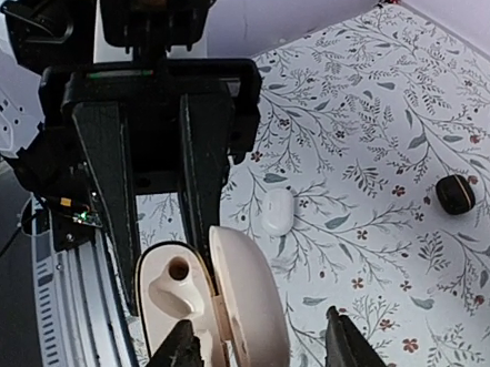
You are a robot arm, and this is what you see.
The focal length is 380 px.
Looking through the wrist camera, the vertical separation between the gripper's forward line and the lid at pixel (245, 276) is one centimetre up.
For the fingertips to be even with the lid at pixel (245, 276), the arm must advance one centimetre.
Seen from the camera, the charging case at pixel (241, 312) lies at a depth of nine centimetres.
